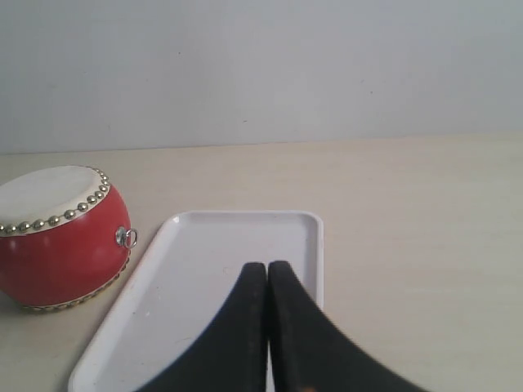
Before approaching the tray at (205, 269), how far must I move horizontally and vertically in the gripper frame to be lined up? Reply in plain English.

Move 56 mm to the left and 163 mm down.

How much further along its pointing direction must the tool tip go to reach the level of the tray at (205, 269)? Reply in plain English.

259 mm.

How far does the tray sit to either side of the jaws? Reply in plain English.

From here, 56 mm to the left.

